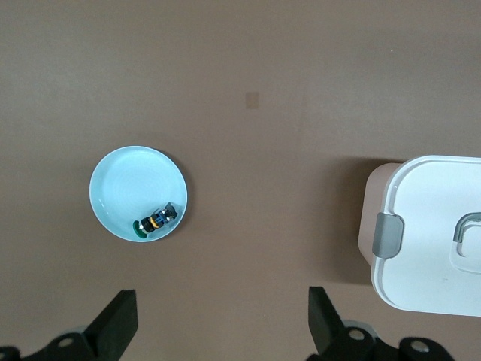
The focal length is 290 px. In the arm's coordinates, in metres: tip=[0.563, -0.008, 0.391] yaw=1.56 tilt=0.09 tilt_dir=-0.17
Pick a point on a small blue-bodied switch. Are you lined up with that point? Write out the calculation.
Small blue-bodied switch: pixel (159, 219)
Going straight down, the gripper lands at: (240, 179)
Gap right in the picture: about -0.148 m
Gap up in the picture: about -0.067 m
Picture right, in the arm's axes = (cos(yaw), sin(yaw)) = (cos(1.56), sin(1.56)) = (0.011, 1.000)
Picture up, in the arm's axes = (-sin(yaw), cos(yaw)) = (-1.000, 0.011)
Move = gap right * picture right + gap up * picture up = -0.148 * (0.011, 1.000) + (-0.067) * (-1.000, 0.011) = (0.065, -0.149) m
Goal = tip + move = (0.563, -0.008) + (0.065, -0.149) = (0.628, -0.157) m
Length of the move = sqrt(0.065^2 + (-0.149)^2) = 0.163 m
Lined up (within 0.02 m)? 0.163 >= 0.02, so no
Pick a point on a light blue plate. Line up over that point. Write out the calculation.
Light blue plate: pixel (128, 180)
Going straight down, the gripper lands at: (240, 179)
Gap right in the picture: about -0.213 m
Gap up in the picture: about 0.002 m
Picture right, in the arm's axes = (cos(yaw), sin(yaw)) = (cos(1.56), sin(1.56)) = (0.011, 1.000)
Picture up, in the arm's axes = (-sin(yaw), cos(yaw)) = (-1.000, 0.011)
Move = gap right * picture right + gap up * picture up = -0.213 * (0.011, 1.000) + 0.002 * (-1.000, 0.011) = (-0.004, -0.213) m
Goal = tip + move = (0.563, -0.008) + (-0.004, -0.213) = (0.559, -0.221) m
Length of the move = sqrt((-0.004)^2 + (-0.213)^2) = 0.213 m
Already lined up (within 0.02 m)? 0.213 >= 0.02, so no
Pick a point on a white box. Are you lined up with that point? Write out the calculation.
White box: pixel (428, 248)
Going straight down, the gripper lands at: (240, 179)
Gap right in the picture: about 0.274 m
Gap up in the picture: about -0.081 m
Picture right, in the arm's axes = (cos(yaw), sin(yaw)) = (cos(1.56), sin(1.56)) = (0.011, 1.000)
Picture up, in the arm's axes = (-sin(yaw), cos(yaw)) = (-1.000, 0.011)
Move = gap right * picture right + gap up * picture up = 0.274 * (0.011, 1.000) + (-0.081) * (-1.000, 0.011) = (0.084, 0.273) m
Goal = tip + move = (0.563, -0.008) + (0.084, 0.273) = (0.647, 0.265) m
Length of the move = sqrt(0.084^2 + 0.273^2) = 0.286 m
Lined up (within 0.02 m)? 0.286 >= 0.02, so no
